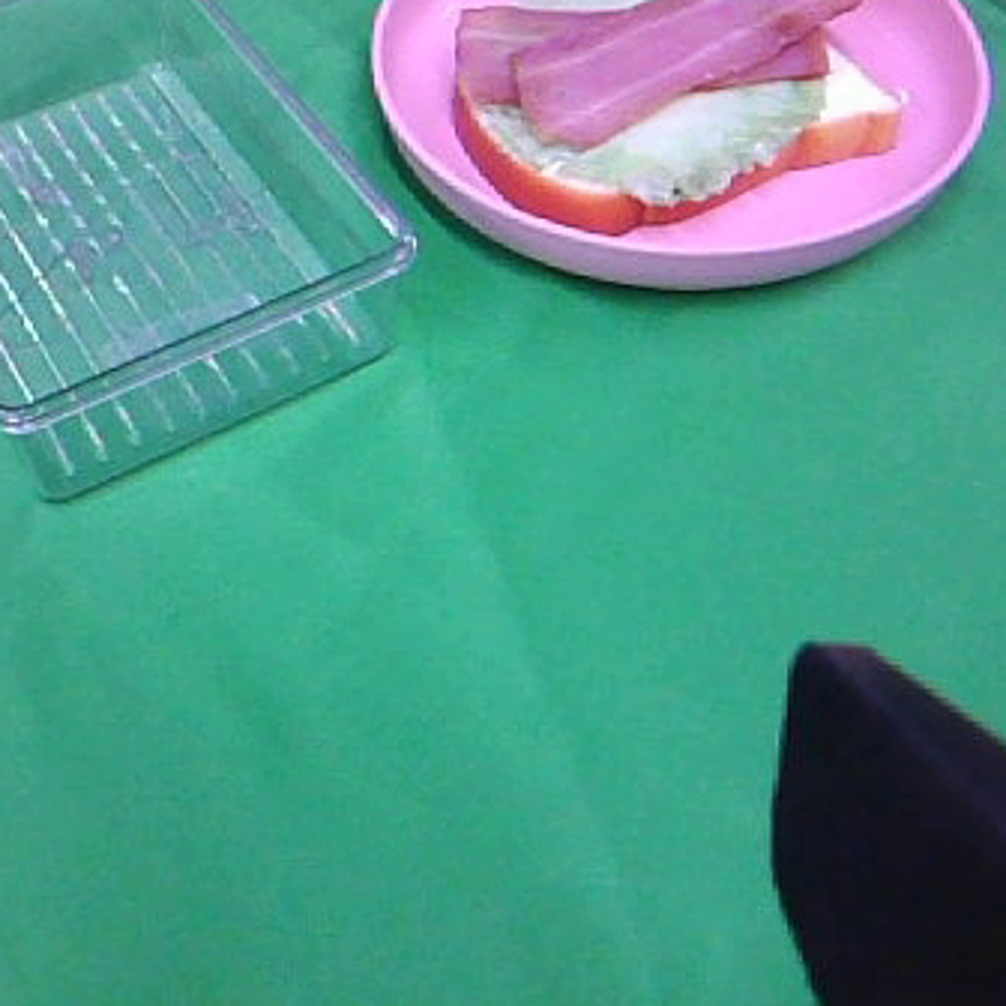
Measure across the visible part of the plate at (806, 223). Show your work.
Actual size ≈ 20.8 cm
Edges: (375, 80), (989, 80)
Size in the image = 989 − 375 = 614 px
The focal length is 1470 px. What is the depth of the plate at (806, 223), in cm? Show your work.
Depth = focal length × actual size ÷ size in the image = 1470 × 20.8 ÷ 614 = 49.8 cm
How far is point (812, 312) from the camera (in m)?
0.48
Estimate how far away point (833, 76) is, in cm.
51.7
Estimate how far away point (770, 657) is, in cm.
39.7
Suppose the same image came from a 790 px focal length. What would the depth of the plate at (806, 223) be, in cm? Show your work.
Depth = focal length × actual size ÷ size in the image = 790 × 20.8 ÷ 614 = 26.8 cm
